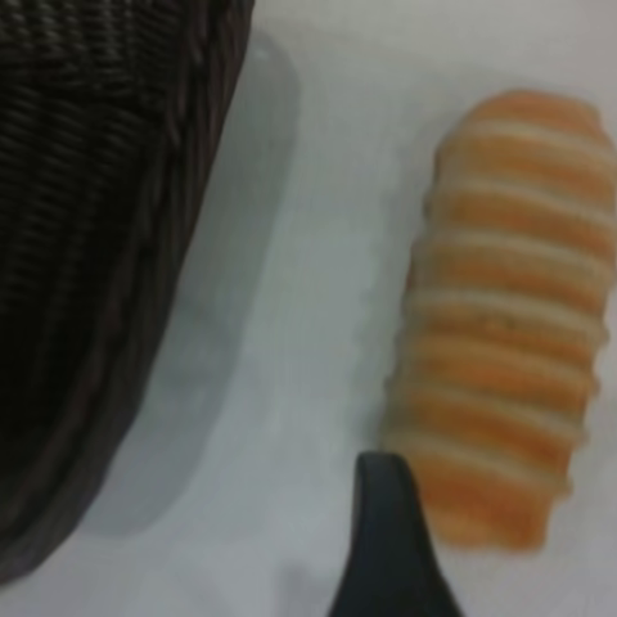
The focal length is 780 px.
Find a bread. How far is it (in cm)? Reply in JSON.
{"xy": [494, 384], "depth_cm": 24.1}
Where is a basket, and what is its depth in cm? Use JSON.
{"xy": [25, 144], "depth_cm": 32.3}
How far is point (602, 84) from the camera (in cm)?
30.4
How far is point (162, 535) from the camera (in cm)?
28.5
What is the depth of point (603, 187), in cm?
25.6
